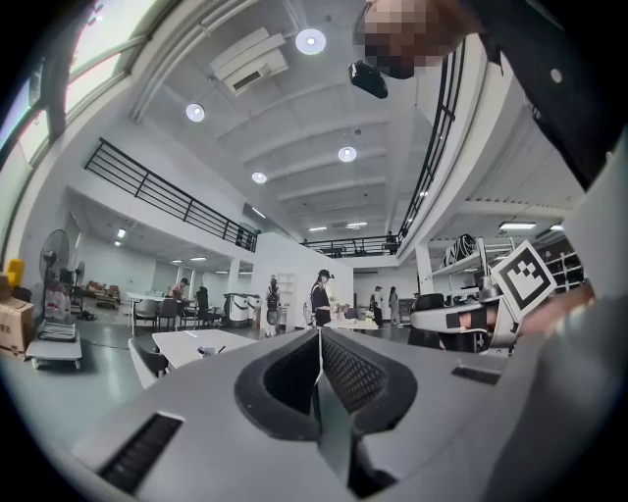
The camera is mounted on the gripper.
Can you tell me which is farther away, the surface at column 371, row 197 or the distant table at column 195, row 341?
surface at column 371, row 197
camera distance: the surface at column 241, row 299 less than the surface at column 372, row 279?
yep
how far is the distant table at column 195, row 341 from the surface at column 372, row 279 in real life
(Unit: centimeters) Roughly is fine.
615
